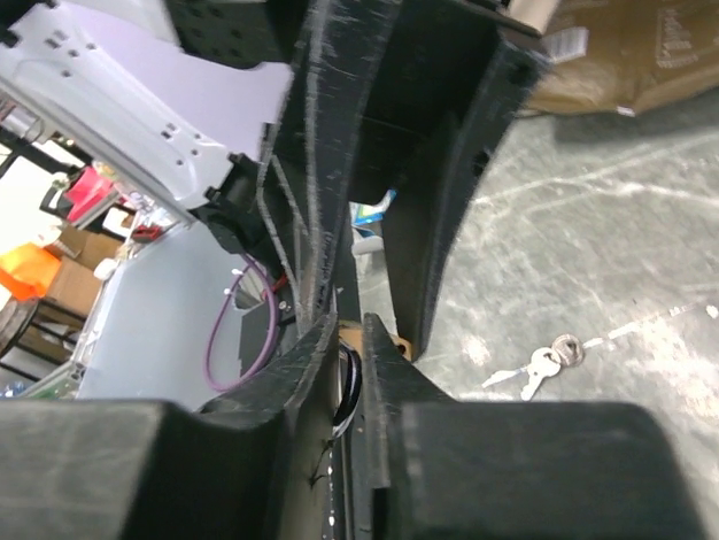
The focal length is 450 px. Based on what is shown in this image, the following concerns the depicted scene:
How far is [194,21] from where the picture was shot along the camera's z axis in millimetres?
242

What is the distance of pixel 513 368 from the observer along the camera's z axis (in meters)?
0.331

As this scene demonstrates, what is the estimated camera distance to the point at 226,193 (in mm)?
463

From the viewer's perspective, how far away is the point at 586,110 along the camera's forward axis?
1.238ft

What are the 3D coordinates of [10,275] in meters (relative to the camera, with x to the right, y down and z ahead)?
(-1.573, 0.023, 2.043)

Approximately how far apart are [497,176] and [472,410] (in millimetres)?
449

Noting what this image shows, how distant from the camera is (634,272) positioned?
31.7 centimetres

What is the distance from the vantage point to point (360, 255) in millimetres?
509

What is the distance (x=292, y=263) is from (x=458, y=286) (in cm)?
24.9

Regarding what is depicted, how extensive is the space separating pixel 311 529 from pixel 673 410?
25.7cm

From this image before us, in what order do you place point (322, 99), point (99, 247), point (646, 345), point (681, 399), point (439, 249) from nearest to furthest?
point (322, 99), point (439, 249), point (681, 399), point (646, 345), point (99, 247)

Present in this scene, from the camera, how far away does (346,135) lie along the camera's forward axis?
149 millimetres

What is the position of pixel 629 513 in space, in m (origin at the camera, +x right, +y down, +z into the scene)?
(0.018, 0.016, 0.029)

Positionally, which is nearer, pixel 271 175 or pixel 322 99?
pixel 322 99

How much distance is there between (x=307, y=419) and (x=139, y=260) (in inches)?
36.40

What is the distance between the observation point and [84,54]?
37.5cm

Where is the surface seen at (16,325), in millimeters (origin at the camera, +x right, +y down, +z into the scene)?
(-1420, 231, 1876)

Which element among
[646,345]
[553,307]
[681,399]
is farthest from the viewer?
[553,307]

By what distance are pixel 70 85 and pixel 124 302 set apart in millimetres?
542

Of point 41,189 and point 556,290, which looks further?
point 41,189

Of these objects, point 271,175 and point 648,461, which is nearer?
point 648,461

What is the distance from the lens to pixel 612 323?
30.6 centimetres

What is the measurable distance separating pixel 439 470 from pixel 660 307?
12.88 inches
